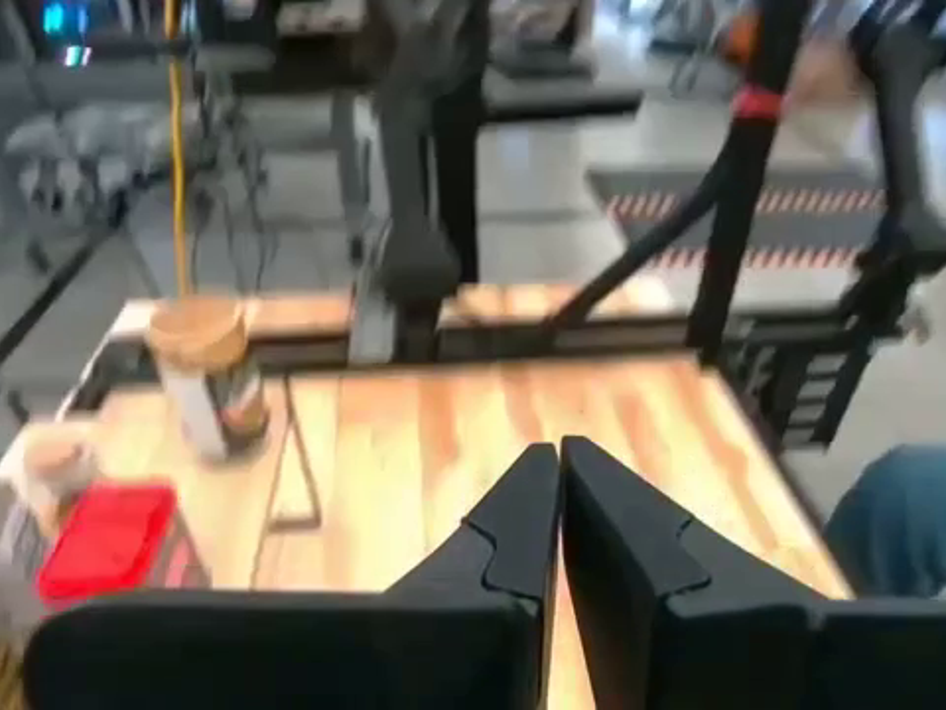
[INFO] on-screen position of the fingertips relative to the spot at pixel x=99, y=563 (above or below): above
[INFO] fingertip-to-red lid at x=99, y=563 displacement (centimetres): left 20, down 13 and forward 15
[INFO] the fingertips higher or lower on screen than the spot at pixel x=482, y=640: higher
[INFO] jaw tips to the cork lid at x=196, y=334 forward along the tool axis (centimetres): 29
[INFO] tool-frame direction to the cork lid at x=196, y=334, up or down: down
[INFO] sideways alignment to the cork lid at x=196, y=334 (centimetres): left 21
